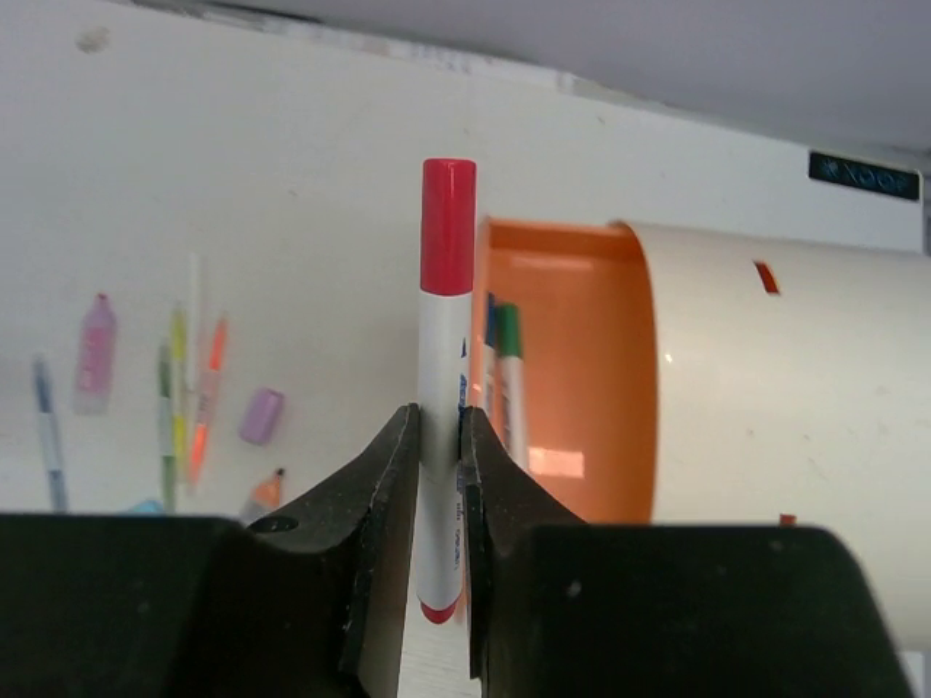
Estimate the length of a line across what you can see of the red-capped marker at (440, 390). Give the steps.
Real size ≈ 1.2 cm
Endpoints: (418, 390), (466, 391)
Apparent size = sqrt((466 - 418)^2 + (391 - 390)^2) = 48 px
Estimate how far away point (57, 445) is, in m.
0.46
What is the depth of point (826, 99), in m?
0.55
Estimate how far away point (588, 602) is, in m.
0.03
